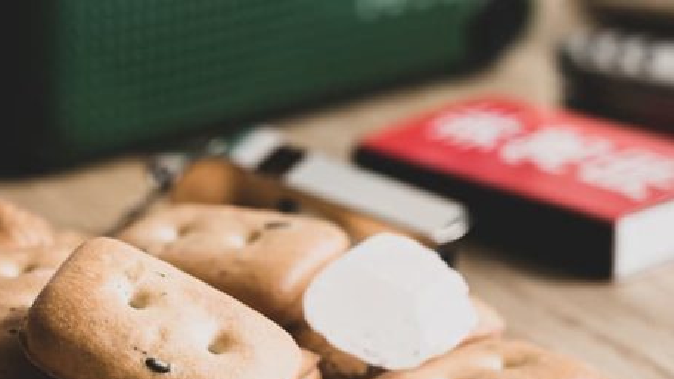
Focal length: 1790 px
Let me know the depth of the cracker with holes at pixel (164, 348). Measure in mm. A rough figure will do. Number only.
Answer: 196
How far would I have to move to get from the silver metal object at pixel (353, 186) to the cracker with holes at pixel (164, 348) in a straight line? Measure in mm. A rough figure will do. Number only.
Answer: 68
